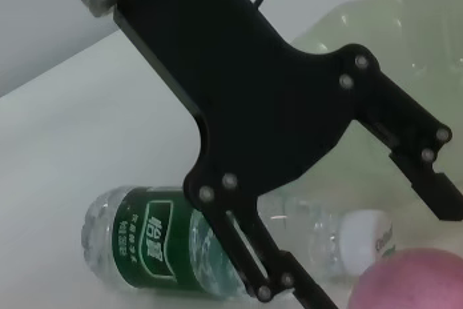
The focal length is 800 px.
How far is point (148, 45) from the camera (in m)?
0.300
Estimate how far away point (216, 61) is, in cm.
29.9
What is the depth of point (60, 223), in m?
0.604
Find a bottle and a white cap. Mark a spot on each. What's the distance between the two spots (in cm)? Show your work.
Bottle: pixel (145, 239), depth ≈ 44.6 cm
White cap: pixel (365, 236), depth ≈ 39.0 cm
Difference in the image plane ≈ 10.7 cm
Depth difference = 44.6 − 39.0 = 5.6 cm
Total distance = √(difference in the image plane² + depth difference²) = √(10.7² + 5.6²) = 12.1 cm
